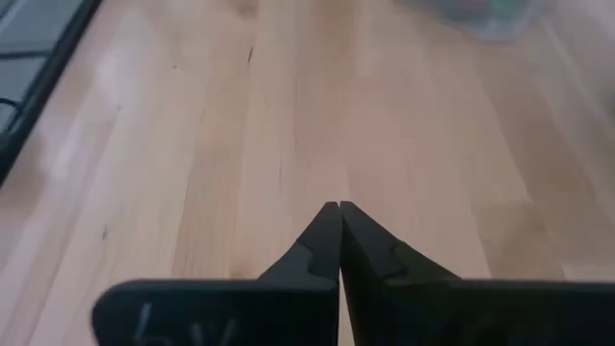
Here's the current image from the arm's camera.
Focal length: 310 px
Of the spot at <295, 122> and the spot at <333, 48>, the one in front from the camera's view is the spot at <295, 122>.
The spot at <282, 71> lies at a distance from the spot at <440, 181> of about 8 inches.
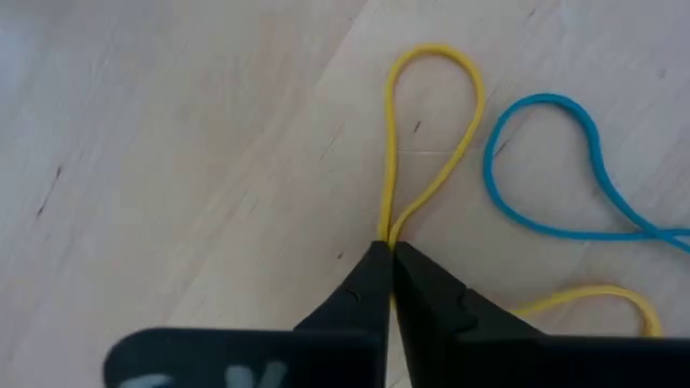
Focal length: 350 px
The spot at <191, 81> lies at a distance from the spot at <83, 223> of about 2 inches.
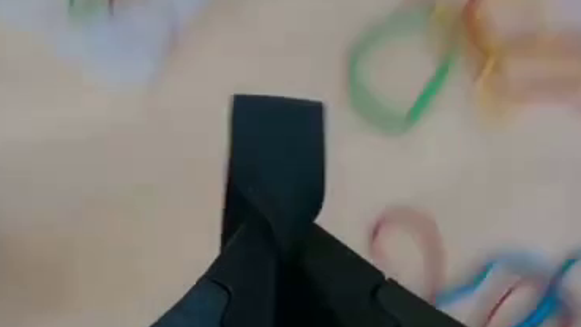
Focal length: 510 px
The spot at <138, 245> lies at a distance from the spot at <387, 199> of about 5 inches.
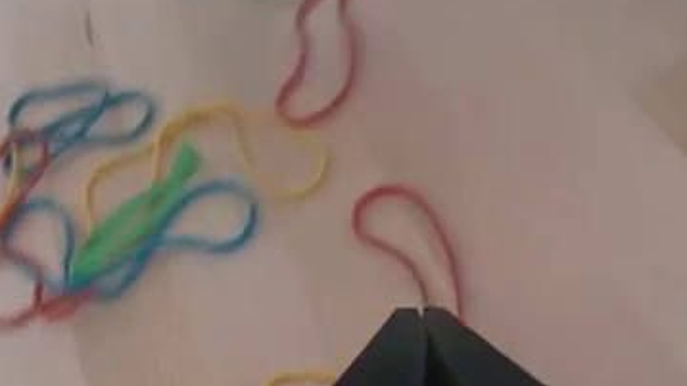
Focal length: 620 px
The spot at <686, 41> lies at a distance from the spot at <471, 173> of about 4 inches.
